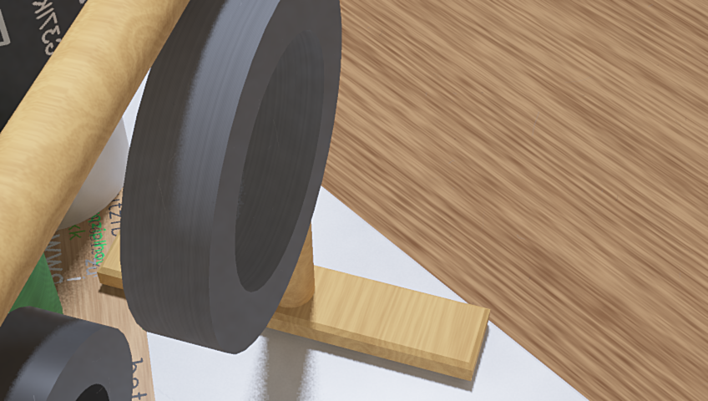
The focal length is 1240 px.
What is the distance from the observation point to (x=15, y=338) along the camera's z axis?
251 mm

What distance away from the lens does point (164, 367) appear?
1.628ft

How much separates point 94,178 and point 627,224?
0.951 meters

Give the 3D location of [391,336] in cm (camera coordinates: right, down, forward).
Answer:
(1.5, 5.4, 49.0)

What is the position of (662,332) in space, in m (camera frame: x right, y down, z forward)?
(0.322, 0.138, 1.294)

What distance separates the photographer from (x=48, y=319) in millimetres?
260

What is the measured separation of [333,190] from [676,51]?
0.483 meters

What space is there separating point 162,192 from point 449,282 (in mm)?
1049

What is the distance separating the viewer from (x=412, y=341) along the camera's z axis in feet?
1.603

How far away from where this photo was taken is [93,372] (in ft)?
0.859

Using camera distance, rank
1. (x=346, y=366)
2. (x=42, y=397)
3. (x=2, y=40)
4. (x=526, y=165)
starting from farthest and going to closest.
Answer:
(x=526, y=165) → (x=346, y=366) → (x=2, y=40) → (x=42, y=397)

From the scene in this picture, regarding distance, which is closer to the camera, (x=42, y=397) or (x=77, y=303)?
(x=42, y=397)

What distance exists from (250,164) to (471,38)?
1208mm

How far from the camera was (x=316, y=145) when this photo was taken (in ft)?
1.273

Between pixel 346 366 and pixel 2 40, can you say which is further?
pixel 346 366

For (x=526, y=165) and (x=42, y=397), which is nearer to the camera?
(x=42, y=397)

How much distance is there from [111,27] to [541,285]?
3.616 ft

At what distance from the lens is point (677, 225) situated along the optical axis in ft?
4.537

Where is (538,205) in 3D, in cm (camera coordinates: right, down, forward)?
(20.9, 0.5, 140.2)

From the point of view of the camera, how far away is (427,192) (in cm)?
141.4

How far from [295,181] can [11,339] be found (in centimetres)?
15.2

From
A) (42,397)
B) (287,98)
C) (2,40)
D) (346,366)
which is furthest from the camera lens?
(346,366)

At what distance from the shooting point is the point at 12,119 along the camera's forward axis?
0.254 meters
